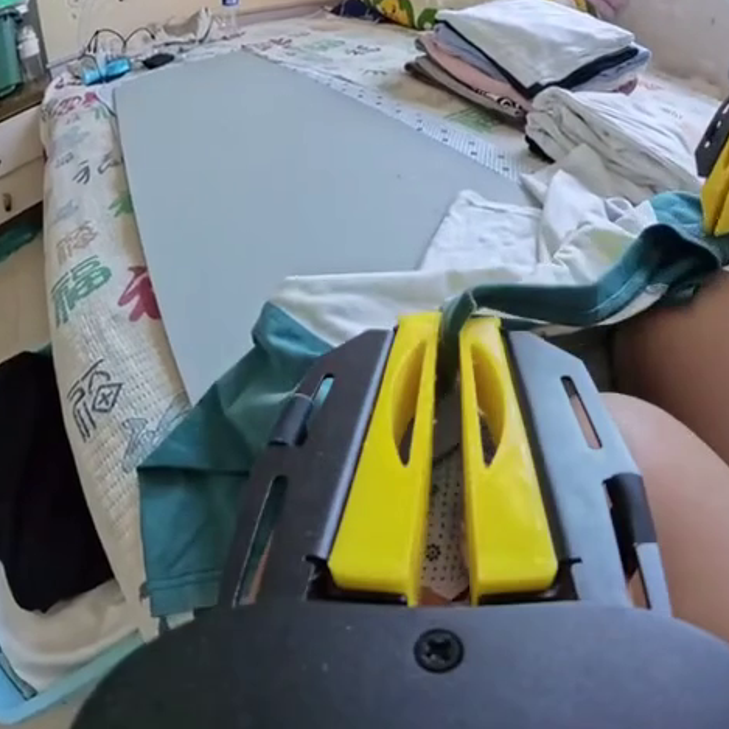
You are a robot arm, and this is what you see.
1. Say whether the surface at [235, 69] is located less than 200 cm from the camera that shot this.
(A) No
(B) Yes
(B) Yes
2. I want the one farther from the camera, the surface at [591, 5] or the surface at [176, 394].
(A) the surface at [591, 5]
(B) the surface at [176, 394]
(A) the surface at [591, 5]
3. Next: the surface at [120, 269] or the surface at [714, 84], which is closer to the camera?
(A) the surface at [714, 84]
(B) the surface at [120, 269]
(B) the surface at [120, 269]
